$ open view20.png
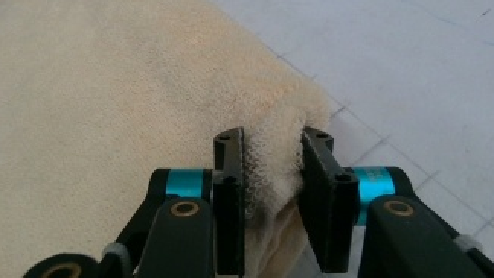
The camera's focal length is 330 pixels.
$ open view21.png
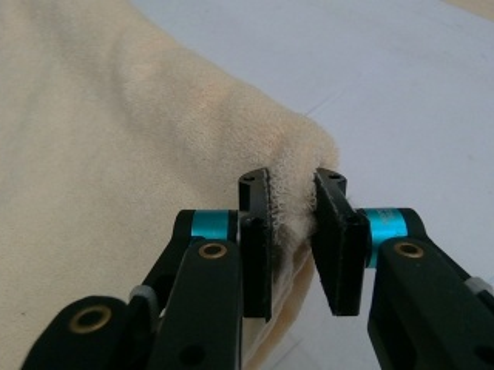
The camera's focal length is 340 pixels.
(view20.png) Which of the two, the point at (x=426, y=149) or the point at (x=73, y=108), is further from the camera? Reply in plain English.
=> The point at (x=73, y=108) is more distant.
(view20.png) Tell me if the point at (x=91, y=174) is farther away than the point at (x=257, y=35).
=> No.
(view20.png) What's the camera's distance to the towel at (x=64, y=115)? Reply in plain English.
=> That's 15.3cm.
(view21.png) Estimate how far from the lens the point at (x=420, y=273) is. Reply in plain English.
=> Around 6.0cm.
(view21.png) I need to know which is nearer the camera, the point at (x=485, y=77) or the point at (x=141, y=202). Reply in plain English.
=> That's the point at (x=141, y=202).
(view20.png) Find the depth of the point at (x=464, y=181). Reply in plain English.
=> Its depth is about 10.6cm.
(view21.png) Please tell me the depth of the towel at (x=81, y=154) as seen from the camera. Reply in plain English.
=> The towel at (x=81, y=154) sits about 20.0cm away.
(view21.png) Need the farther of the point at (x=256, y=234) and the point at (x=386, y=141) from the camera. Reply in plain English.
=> The point at (x=386, y=141).
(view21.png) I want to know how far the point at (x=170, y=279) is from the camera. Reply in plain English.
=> Roughly 7.2cm.
